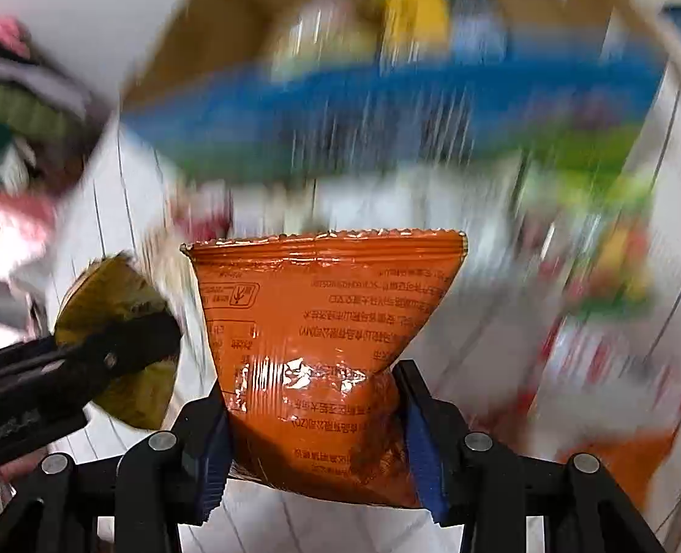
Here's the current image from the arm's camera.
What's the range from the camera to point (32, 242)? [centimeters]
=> 169.5 cm.
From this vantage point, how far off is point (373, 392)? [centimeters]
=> 8.6 cm.
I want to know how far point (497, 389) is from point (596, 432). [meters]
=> 0.082 m.
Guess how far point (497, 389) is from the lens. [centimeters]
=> 21.6 cm.
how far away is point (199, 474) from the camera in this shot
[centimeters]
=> 6.7 cm.
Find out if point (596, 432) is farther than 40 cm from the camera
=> Nope.
